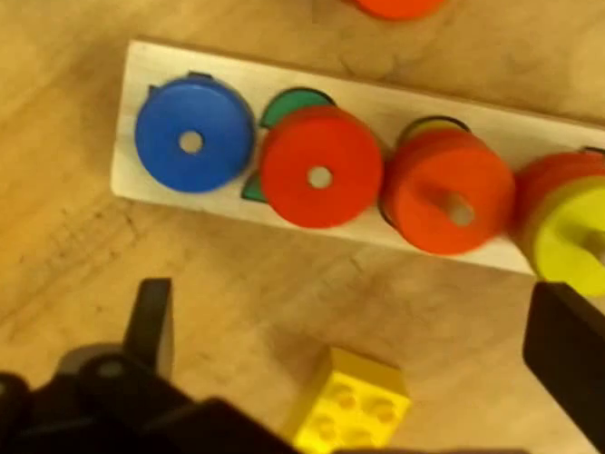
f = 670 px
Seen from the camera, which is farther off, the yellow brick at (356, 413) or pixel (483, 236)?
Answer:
yellow brick at (356, 413)
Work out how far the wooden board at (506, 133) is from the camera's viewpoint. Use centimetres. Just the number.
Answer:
22.5
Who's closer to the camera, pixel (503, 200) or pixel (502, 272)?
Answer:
pixel (503, 200)
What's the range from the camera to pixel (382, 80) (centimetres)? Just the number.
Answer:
22.7
